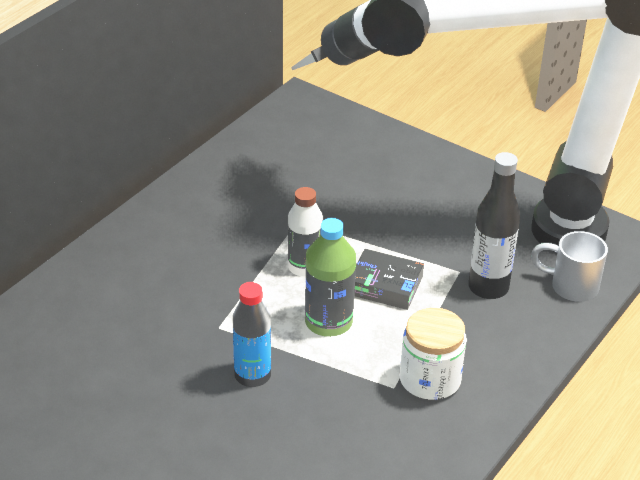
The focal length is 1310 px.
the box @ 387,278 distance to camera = 1.88 m
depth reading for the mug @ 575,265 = 1.85 m
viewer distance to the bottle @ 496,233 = 1.81 m
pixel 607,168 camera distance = 1.93 m
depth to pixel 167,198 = 2.06 m
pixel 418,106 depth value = 3.66 m
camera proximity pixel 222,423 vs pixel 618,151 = Pixel 222,423
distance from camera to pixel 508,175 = 1.77 m
